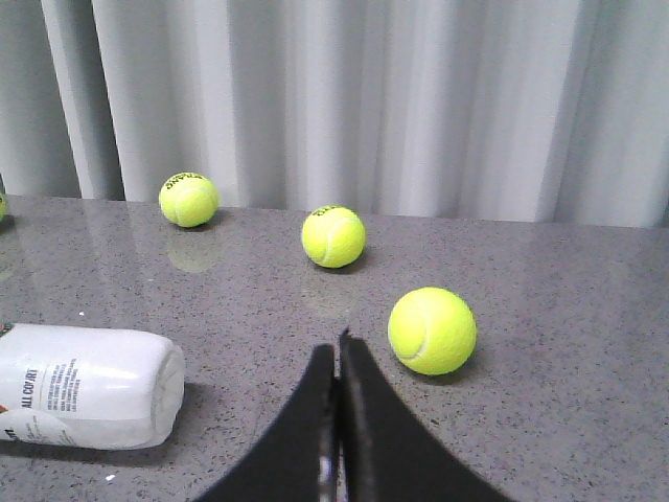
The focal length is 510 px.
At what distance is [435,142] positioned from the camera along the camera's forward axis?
0.649m

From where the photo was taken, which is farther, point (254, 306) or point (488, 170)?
point (488, 170)

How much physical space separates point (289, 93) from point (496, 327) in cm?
39.0

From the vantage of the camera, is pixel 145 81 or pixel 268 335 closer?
pixel 268 335

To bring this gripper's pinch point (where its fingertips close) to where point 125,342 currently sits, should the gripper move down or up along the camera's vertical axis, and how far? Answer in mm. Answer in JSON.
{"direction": "down", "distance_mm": 33}

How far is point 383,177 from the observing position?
70.1cm

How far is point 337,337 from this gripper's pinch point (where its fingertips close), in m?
0.332

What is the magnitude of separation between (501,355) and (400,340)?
3.88 inches

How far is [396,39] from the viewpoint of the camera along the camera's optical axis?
2.029ft

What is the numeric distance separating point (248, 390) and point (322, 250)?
17.8 cm

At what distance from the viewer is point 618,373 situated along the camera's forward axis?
1.344 feet

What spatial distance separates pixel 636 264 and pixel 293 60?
0.463 meters

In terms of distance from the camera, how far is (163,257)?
0.570m

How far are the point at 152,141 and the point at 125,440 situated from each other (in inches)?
18.56

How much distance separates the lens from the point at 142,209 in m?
0.688

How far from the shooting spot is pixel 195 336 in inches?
17.45

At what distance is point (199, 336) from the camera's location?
0.443 meters

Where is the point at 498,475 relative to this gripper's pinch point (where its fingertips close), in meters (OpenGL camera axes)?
(0.101, -0.115, -0.206)

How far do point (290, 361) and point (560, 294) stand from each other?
282 millimetres

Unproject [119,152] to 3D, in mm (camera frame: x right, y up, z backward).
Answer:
(-283, 116, -694)

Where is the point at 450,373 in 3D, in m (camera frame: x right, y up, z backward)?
(0.093, -0.106, -0.405)

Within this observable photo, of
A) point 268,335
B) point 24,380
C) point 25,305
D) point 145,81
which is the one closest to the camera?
point 24,380

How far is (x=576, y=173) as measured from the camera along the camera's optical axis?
67.7 centimetres

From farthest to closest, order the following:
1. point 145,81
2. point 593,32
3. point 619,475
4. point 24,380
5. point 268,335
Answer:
point 145,81 → point 593,32 → point 268,335 → point 619,475 → point 24,380

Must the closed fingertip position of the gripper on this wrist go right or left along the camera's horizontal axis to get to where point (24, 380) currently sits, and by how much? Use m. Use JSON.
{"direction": "left", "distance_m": 0.182}

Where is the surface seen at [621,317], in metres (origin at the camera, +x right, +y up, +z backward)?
(0.268, -0.072, -0.479)

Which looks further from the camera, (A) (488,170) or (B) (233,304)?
(A) (488,170)
